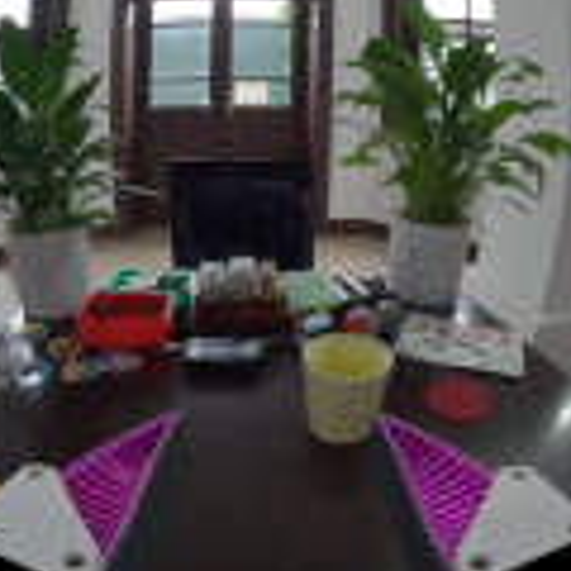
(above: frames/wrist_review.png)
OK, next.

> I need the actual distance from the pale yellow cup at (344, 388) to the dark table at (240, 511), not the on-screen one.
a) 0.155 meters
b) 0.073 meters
a) 0.155 meters
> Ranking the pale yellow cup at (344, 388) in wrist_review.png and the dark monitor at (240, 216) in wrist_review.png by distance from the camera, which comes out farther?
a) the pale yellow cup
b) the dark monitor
b) the dark monitor
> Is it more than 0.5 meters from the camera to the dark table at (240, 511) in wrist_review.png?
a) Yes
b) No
b) No
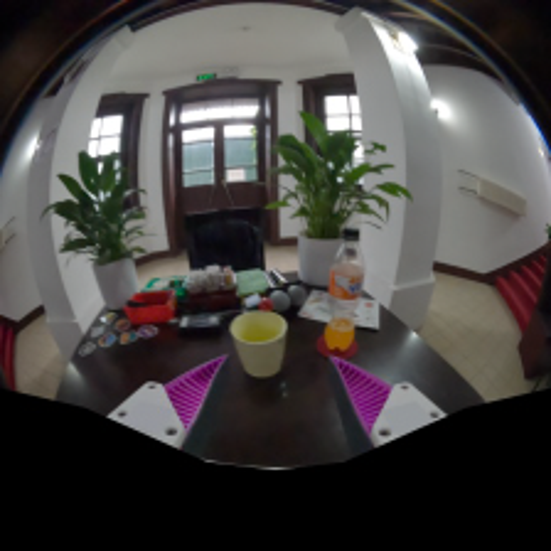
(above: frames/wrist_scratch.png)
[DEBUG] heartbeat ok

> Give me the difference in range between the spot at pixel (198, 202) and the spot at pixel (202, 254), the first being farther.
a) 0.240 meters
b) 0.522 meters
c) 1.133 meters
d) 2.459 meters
d) 2.459 meters
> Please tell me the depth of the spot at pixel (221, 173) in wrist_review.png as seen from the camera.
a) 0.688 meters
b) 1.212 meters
b) 1.212 meters
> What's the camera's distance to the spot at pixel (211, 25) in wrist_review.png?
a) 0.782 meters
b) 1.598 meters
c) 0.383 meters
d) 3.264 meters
d) 3.264 meters
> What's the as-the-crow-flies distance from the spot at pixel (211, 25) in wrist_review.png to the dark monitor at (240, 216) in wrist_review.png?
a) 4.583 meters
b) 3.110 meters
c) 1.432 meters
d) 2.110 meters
b) 3.110 meters
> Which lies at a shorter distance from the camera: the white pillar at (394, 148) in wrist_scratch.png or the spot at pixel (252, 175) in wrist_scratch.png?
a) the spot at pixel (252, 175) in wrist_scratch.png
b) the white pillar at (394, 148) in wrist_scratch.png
b) the white pillar at (394, 148) in wrist_scratch.png
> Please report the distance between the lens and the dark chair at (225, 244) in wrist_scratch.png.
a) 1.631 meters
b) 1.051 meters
b) 1.051 meters
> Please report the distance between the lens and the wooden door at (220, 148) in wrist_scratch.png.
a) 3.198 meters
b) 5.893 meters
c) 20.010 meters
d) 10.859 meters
a) 3.198 meters
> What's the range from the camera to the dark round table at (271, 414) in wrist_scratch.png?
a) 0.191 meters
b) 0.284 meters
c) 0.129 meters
b) 0.284 meters
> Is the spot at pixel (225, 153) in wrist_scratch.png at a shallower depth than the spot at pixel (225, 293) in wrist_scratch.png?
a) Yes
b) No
b) No
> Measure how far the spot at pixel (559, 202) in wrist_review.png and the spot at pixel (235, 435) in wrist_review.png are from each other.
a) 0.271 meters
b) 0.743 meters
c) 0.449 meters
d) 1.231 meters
d) 1.231 meters
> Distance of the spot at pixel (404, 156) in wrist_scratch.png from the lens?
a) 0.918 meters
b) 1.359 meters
a) 0.918 meters
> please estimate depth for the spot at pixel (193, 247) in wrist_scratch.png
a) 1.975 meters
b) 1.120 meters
b) 1.120 meters
